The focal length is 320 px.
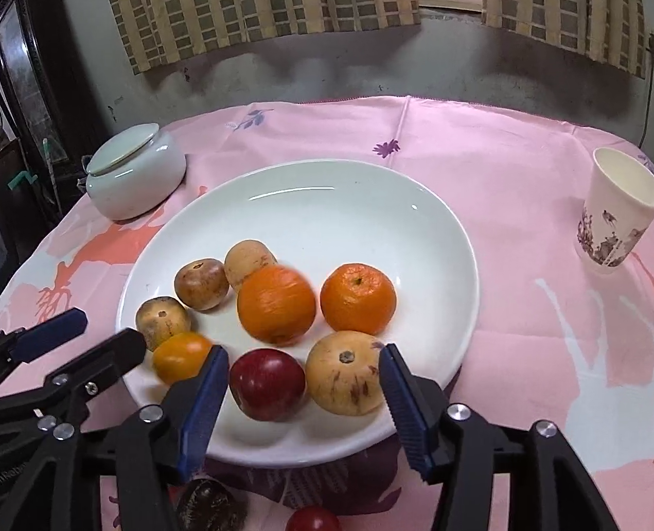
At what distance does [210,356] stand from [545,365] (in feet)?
0.628

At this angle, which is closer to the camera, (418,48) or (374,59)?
(418,48)

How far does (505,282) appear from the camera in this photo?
0.666 ft

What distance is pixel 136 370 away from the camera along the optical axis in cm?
16.9

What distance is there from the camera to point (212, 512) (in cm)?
10.8

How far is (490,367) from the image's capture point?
0.168 m

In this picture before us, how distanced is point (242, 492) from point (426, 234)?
0.208m

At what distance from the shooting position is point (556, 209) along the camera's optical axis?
23.5 centimetres

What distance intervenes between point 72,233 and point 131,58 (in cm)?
83.0

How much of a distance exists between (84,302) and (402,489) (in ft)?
1.046

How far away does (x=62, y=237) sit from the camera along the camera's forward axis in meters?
0.331

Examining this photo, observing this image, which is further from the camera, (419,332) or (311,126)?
(311,126)

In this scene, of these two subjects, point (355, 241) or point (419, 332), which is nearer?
point (419, 332)

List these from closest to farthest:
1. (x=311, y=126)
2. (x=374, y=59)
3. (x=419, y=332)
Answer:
(x=419, y=332), (x=311, y=126), (x=374, y=59)

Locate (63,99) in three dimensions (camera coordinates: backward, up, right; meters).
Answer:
(-0.792, 0.675, -1.031)

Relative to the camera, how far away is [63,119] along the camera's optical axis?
829 mm

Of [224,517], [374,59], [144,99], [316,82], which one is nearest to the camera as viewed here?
[224,517]

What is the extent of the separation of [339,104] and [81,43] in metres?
1.281

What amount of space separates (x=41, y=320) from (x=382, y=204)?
37.7cm

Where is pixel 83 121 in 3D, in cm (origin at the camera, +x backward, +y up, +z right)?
(-93.7, 62.1, -101.5)

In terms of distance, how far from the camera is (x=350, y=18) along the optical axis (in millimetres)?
574

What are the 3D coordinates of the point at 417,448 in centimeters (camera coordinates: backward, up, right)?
(-7.2, -4.9, 2.5)

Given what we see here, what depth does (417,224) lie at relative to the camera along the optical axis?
0.230 m
